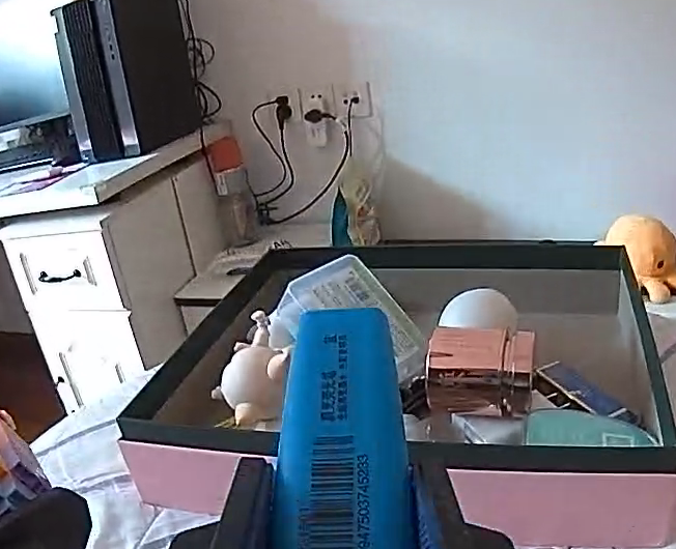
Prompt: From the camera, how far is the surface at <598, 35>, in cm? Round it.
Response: approx. 121 cm

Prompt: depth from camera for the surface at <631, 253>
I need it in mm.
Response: approx. 1093 mm

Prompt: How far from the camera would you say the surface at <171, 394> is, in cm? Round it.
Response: approx. 36 cm

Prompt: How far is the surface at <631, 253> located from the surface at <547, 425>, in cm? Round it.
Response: approx. 92 cm

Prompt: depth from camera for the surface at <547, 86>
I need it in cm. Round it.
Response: approx. 129 cm

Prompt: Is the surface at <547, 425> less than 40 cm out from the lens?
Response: yes

